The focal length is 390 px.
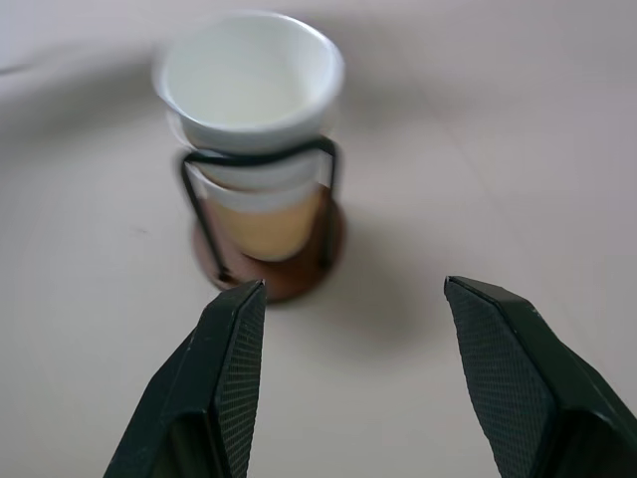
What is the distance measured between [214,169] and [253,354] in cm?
11.2

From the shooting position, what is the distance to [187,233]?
0.913ft

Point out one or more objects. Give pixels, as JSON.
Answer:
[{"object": "cups", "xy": [251, 111]}]

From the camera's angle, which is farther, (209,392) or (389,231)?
(389,231)

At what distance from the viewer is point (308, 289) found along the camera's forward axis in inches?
10.16

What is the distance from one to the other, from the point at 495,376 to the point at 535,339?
0.012 metres

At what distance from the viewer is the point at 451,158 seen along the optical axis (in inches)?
12.90

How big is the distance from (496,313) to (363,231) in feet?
0.684

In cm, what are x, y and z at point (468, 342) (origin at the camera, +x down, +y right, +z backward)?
(2.4, 3.6, -8.9)

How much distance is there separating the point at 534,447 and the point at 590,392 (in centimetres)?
1.3

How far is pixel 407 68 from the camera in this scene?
38.3 cm

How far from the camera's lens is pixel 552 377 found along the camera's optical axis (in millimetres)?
61

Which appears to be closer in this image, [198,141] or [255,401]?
[255,401]

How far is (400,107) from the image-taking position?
1.161ft

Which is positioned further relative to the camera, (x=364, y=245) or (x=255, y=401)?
(x=364, y=245)

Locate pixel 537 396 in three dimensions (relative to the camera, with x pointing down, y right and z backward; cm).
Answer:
(2.5, 3.6, -6.2)

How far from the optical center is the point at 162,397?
0.201 ft

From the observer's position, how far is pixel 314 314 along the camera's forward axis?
0.253 metres
